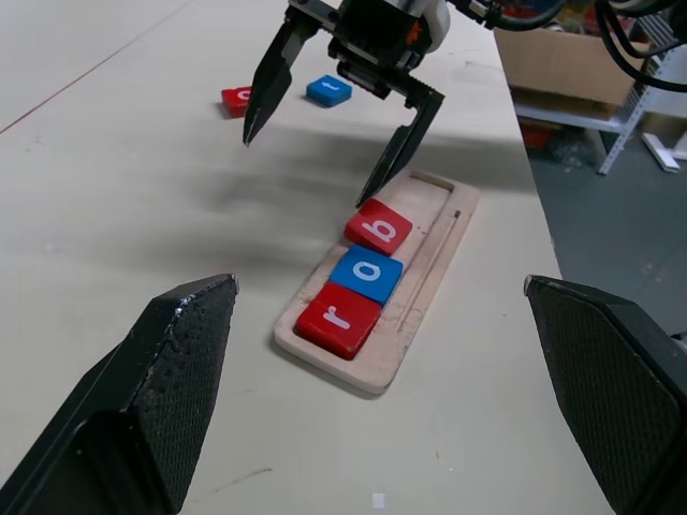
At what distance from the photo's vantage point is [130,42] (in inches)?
16.79

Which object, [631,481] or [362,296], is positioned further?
[362,296]

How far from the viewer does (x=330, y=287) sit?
0.213 metres

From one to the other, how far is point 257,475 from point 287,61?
0.704 ft

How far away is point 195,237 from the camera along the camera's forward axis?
24.3 cm

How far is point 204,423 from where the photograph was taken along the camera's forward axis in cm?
8.0

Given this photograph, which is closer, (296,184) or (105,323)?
(105,323)

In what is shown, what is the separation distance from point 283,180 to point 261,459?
0.592 feet

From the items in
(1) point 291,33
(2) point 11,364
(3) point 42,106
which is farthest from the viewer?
(3) point 42,106

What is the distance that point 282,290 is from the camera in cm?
22.4

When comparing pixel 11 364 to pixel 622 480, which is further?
pixel 11 364

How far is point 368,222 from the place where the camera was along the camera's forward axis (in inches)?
9.69

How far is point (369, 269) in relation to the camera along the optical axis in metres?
0.224

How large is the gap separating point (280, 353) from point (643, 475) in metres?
0.155

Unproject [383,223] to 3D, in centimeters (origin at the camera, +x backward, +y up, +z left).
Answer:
(-24.8, 2.1, -2.2)

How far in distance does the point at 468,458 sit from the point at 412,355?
0.050m

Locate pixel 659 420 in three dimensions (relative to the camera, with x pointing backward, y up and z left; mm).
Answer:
(-61, -23, -46)

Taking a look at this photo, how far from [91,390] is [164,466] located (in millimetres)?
16

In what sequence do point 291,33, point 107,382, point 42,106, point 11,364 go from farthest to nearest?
1. point 42,106
2. point 291,33
3. point 11,364
4. point 107,382

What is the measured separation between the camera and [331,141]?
327mm

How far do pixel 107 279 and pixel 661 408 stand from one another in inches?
9.07

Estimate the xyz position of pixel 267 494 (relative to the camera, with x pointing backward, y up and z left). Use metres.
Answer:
(-0.157, -0.088, 0.029)

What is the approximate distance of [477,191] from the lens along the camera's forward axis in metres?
0.295
